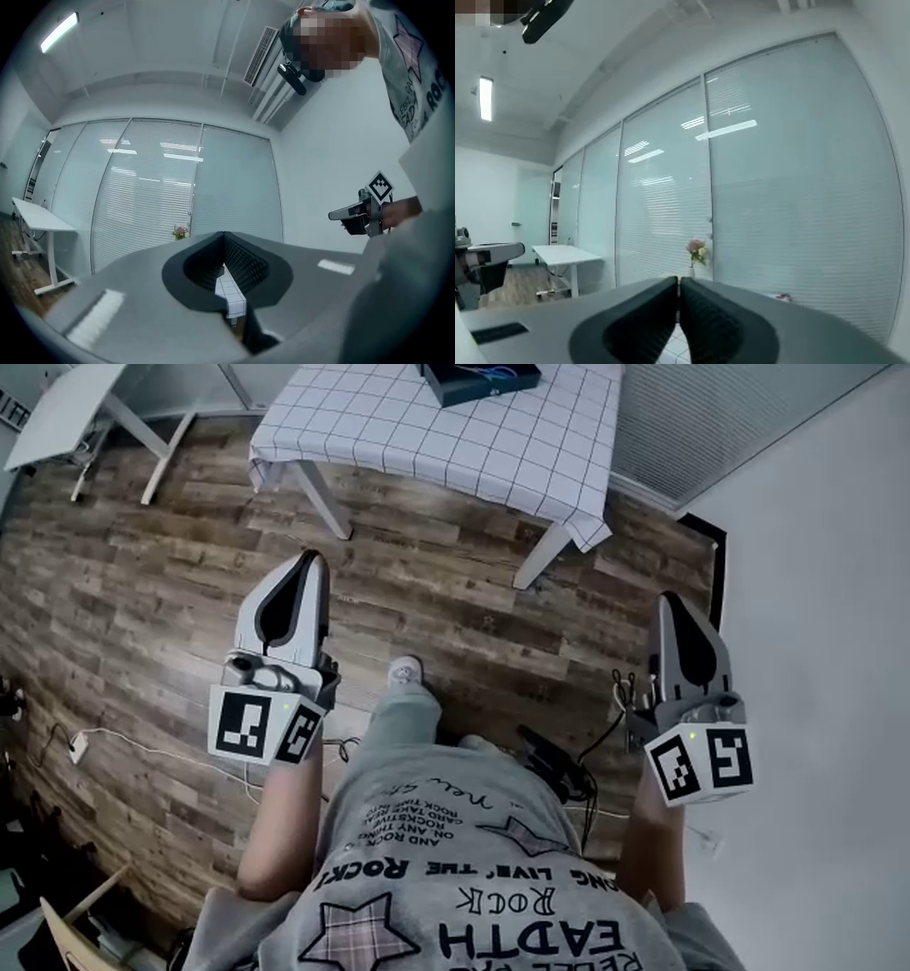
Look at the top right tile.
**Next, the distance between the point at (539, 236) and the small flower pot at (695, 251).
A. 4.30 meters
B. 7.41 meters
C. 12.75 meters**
A.

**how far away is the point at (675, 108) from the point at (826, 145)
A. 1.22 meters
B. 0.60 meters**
A.

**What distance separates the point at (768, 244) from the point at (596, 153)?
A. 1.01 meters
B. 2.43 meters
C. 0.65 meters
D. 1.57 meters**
B.

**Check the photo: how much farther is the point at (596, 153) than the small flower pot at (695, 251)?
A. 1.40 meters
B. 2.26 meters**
A.

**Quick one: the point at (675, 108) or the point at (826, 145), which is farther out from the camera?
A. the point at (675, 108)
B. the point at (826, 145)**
A.

